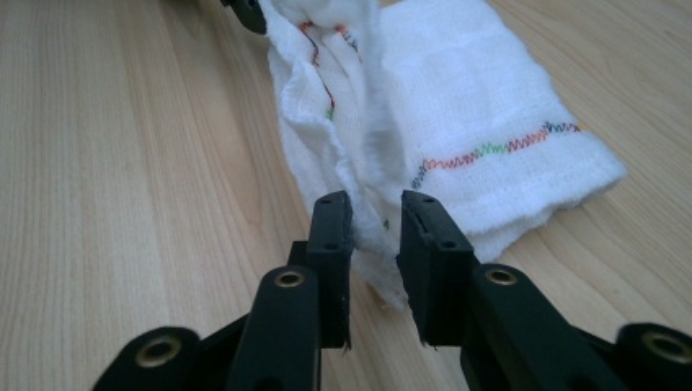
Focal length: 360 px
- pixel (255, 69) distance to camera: 7.9 in.
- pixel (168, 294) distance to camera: 5.1 in.
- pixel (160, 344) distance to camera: 2.2 in.
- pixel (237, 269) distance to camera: 5.4 in.
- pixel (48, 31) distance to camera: 8.4 in.
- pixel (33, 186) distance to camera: 6.0 in.
